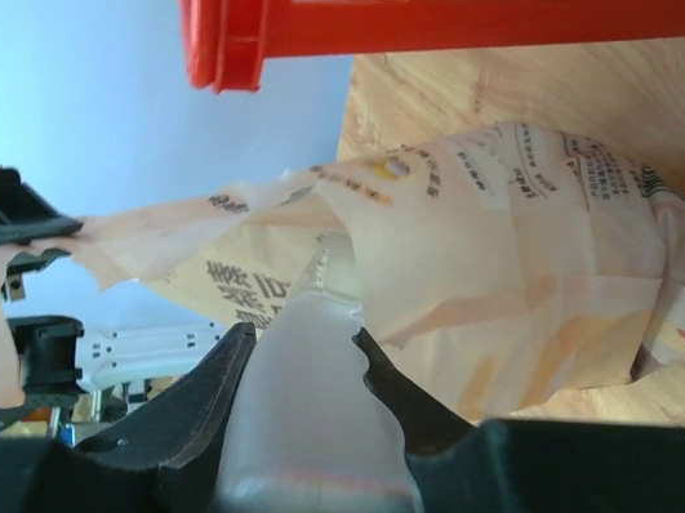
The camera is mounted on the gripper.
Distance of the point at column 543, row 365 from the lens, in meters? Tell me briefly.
Its depth is about 0.236 m.

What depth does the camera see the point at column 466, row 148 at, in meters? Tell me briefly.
Roughly 0.242 m from the viewpoint.

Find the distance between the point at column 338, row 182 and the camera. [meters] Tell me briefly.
That's 0.204 m.

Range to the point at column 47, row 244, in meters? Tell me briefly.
That's 0.248 m.

